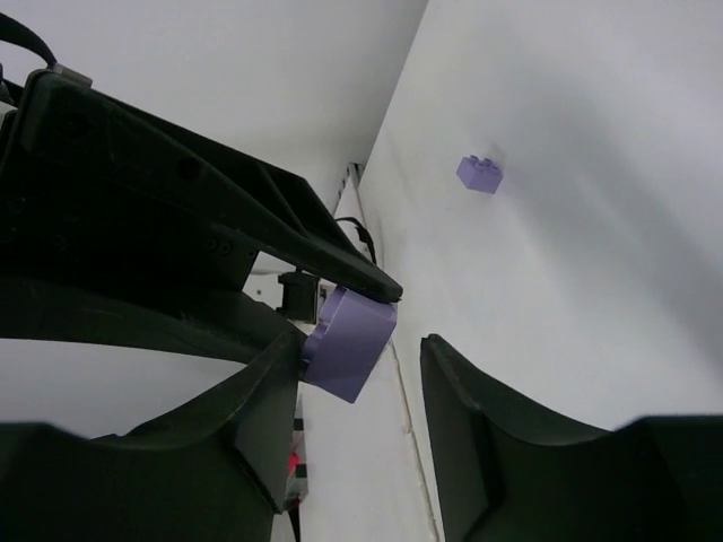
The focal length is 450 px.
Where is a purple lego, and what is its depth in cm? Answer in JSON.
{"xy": [350, 338], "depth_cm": 14.3}
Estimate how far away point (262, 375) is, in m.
0.102
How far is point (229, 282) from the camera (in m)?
0.203
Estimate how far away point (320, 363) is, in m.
0.144
